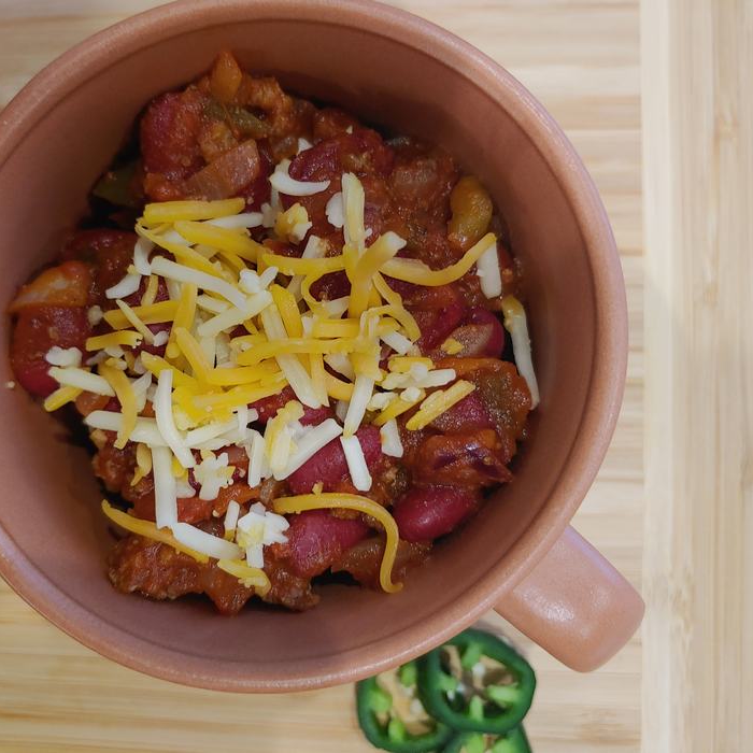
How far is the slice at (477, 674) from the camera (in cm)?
18.4
